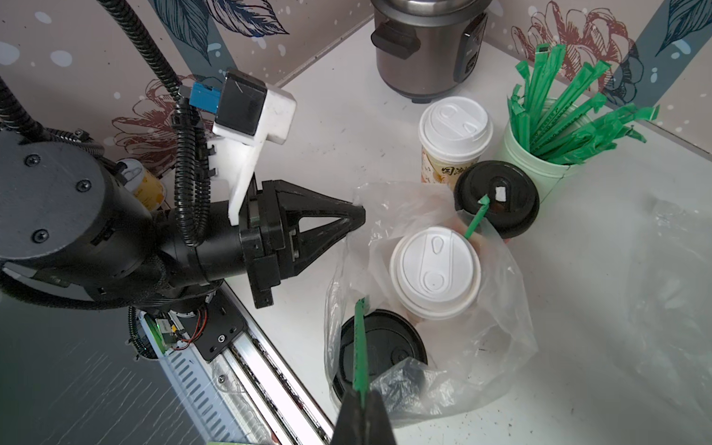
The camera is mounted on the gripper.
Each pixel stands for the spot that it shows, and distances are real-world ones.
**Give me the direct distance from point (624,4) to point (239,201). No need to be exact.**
70 cm

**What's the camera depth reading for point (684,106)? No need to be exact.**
55 cm

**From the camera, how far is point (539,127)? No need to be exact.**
43 cm

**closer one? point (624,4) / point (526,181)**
point (526,181)

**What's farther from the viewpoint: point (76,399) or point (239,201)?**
point (76,399)

